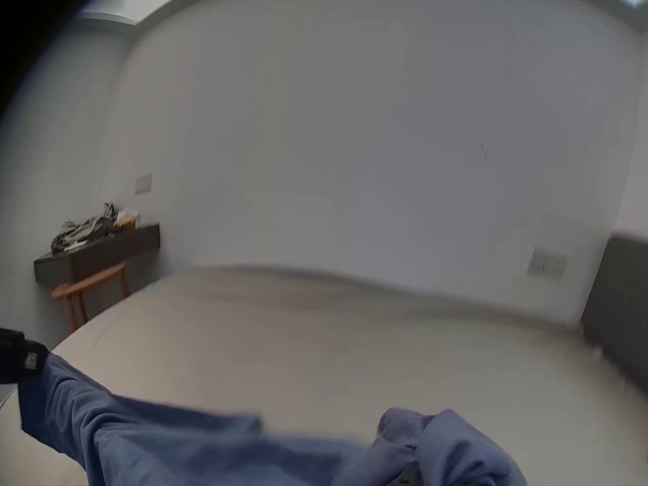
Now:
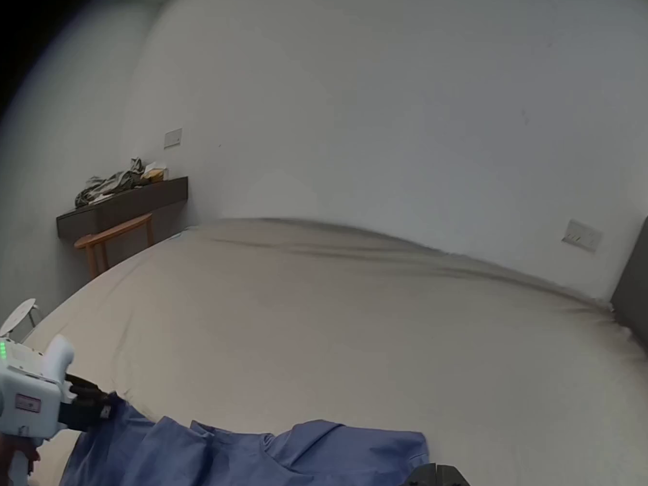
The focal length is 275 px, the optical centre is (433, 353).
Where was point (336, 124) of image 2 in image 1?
[300, 169]
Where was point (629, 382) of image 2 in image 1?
[603, 405]
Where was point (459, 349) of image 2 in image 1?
[432, 396]
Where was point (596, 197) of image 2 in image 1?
[558, 223]
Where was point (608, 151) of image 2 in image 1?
[567, 176]
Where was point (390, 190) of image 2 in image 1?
[356, 233]
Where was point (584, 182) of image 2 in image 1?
[545, 209]
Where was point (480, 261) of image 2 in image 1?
[448, 297]
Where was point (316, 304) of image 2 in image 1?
[290, 361]
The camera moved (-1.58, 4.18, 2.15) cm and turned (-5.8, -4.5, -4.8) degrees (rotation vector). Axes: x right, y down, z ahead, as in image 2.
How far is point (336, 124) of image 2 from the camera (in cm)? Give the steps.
Match in image 1: (300, 169)
Lens distortion: too large to triangulate
Estimated depth ~ 80.4 cm
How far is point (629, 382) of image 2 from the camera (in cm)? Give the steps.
Match in image 1: (603, 405)
Lens distortion: too large to triangulate
Estimated depth ~ 60.4 cm
